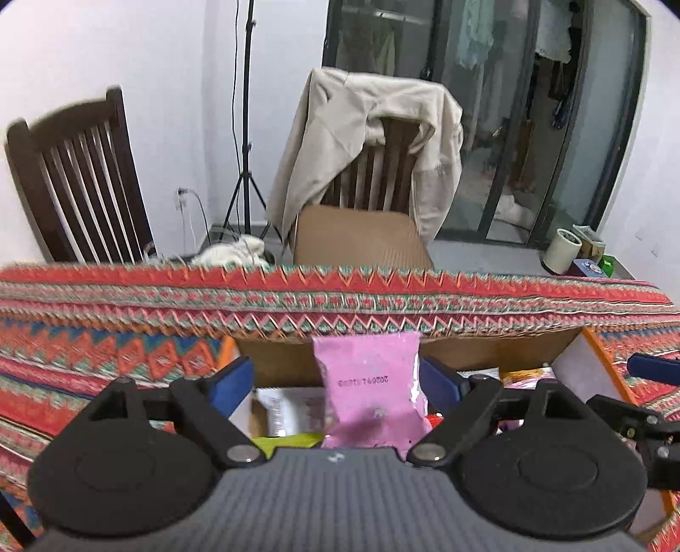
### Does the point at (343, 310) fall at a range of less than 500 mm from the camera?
Yes.

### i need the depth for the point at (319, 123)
816 mm.

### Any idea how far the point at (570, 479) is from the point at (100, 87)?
938 mm.

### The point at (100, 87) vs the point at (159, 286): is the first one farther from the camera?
Yes.

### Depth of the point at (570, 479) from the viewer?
40 mm.

